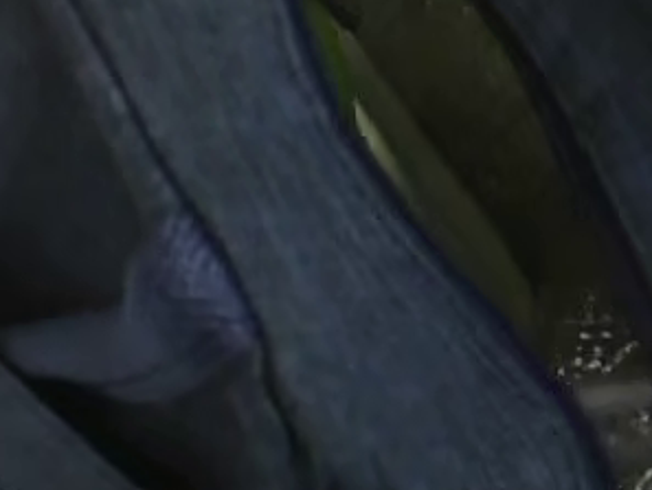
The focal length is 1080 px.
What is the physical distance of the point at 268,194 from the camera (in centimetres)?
12.9

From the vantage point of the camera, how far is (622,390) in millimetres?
207

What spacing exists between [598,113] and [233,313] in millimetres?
99

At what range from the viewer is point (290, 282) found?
0.414 feet

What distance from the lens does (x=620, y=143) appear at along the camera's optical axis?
7.51 inches

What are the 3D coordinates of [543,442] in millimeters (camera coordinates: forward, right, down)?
(135, 27, 25)

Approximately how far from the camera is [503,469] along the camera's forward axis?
13.2cm

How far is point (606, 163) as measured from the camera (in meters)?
0.191

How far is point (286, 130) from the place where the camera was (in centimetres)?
13.3

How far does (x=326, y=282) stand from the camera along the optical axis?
0.128 meters

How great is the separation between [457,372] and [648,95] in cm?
7.9

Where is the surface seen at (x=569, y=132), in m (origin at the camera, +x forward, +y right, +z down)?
(0.199, 0.044, -0.020)

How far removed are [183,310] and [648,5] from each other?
10.8 centimetres

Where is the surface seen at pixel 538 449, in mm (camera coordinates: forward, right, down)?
(134, 26, 25)

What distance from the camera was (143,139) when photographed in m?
0.129
